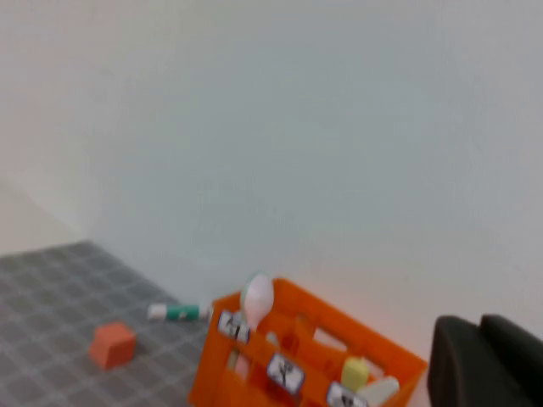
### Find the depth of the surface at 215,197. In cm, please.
About 69.0cm

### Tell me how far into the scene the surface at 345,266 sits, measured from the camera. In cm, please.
About 60.0cm

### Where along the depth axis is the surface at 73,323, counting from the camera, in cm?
About 63.0cm

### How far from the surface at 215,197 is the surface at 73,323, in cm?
About 23.5cm

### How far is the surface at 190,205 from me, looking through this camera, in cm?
About 71.7cm

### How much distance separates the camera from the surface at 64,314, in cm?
About 64.3cm

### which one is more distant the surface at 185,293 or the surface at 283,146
The surface at 185,293

